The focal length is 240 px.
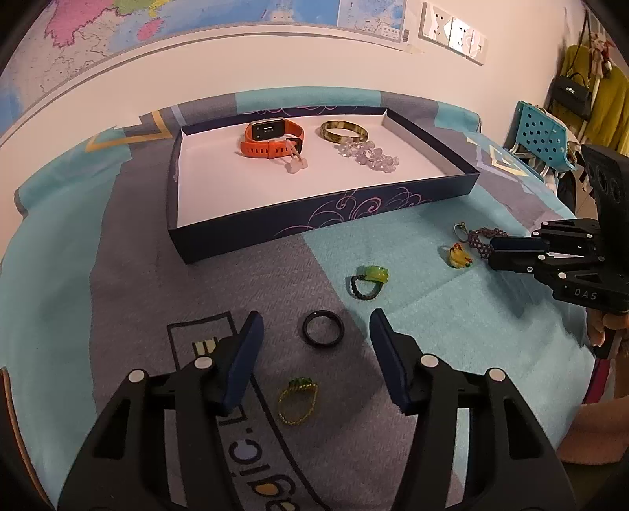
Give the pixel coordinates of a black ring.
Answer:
(324, 328)

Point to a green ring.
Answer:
[369, 281]

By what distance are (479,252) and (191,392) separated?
0.218 m

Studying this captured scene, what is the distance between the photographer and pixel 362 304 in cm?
13.9

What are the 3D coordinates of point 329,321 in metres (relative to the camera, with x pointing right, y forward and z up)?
(0.007, 0.131, -0.038)

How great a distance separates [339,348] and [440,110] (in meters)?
0.553

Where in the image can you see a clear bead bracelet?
(367, 155)

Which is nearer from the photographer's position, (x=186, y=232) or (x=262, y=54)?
(x=186, y=232)

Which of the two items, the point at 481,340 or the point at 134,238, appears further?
the point at 134,238

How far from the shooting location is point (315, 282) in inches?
5.76

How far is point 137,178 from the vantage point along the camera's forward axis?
0.201 metres

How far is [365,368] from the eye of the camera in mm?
114

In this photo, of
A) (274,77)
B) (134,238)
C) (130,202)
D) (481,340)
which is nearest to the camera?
(481,340)

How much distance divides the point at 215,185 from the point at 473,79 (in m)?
0.655

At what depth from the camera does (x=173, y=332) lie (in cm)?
11.4

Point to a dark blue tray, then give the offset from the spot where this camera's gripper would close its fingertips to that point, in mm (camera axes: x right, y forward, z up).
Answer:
[314, 219], offset (-1, 35, 58)

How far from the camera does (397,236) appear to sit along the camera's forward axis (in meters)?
0.179

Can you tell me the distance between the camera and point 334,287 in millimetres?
145

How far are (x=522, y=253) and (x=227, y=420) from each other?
0.227 m

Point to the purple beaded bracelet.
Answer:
[477,238]

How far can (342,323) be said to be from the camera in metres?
0.129

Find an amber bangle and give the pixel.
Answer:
(343, 131)

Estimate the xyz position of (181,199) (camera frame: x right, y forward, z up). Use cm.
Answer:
(-11.5, 18.1, 4.6)
